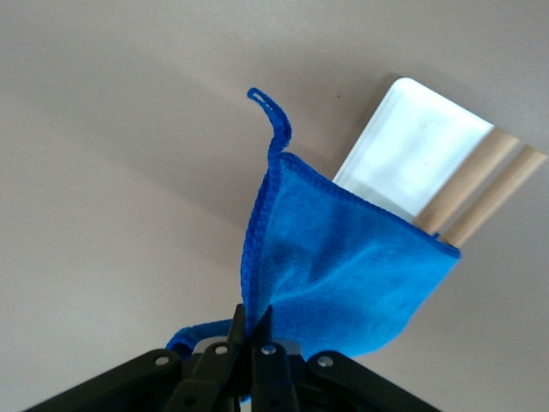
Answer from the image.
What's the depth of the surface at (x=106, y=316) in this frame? Roughly 0.462 metres
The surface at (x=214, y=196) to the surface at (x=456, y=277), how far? Roughly 0.286 metres
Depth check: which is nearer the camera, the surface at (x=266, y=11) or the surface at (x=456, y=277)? The surface at (x=266, y=11)
